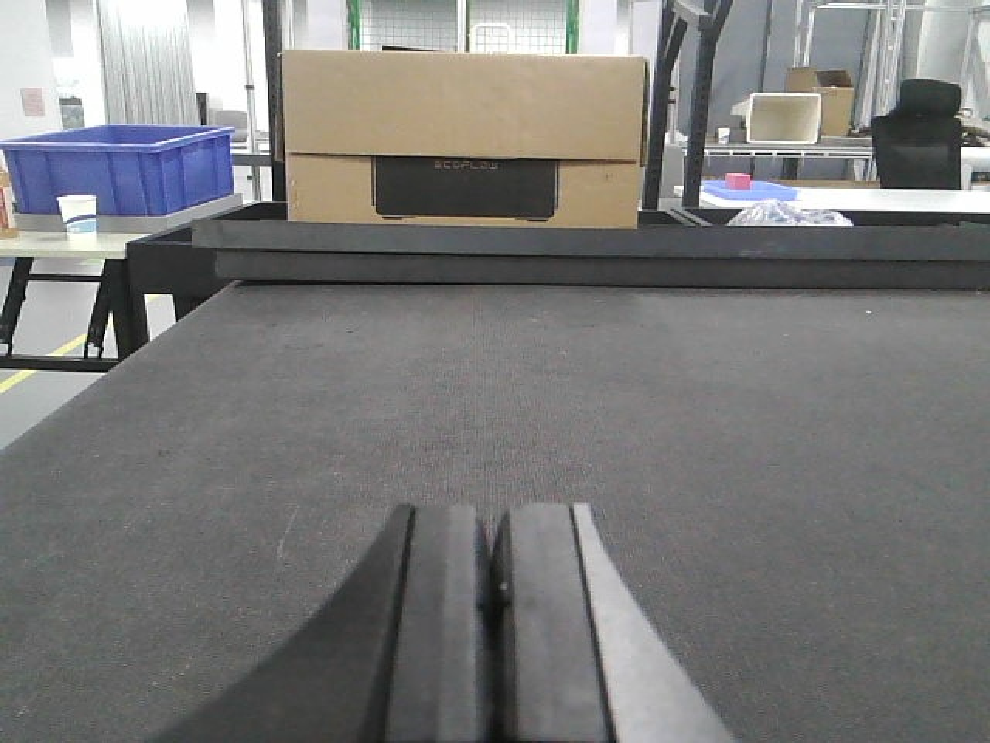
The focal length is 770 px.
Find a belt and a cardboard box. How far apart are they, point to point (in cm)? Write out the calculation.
Belt: pixel (495, 389), depth ≈ 64.2 cm
Cardboard box: pixel (466, 140), depth ≈ 95.9 cm
Difference in the image plane ≈ 29.0 cm
Depth difference = 95.9 - 64.2 = 31.7 cm
Distance = sqrt(difference in the image plane^2 + depth difference^2) = sqrt(29.0^2 + 31.7^2) = 43.0 cm
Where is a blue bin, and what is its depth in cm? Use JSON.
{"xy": [116, 169], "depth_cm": 149.1}
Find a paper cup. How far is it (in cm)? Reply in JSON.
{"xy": [78, 211], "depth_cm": 142.8}
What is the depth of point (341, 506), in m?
0.46
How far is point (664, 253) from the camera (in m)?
0.97
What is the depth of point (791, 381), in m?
0.67
